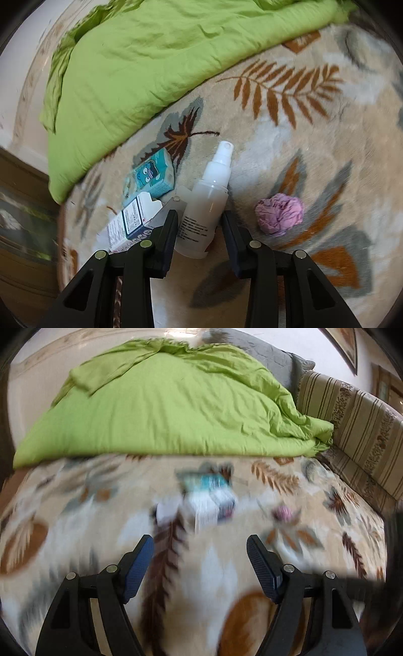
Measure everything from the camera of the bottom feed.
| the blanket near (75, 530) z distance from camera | 7 in |
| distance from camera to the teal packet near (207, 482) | 11 in |
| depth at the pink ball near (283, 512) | 10 in |
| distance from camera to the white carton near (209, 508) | 8 in |
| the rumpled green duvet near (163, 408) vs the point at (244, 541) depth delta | 5 in |
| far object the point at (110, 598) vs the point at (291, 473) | the point at (291, 473) |
